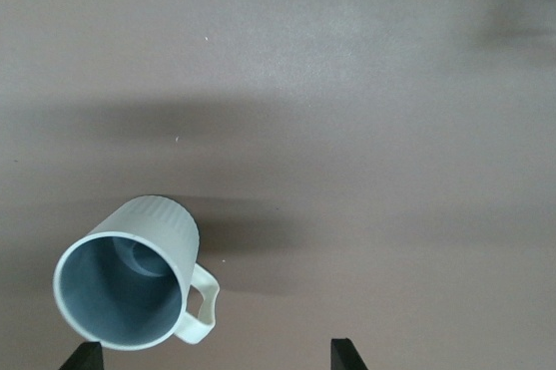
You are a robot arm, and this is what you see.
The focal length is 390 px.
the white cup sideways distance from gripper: 3.4 inches left.
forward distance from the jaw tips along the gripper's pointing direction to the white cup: 6.1 inches.
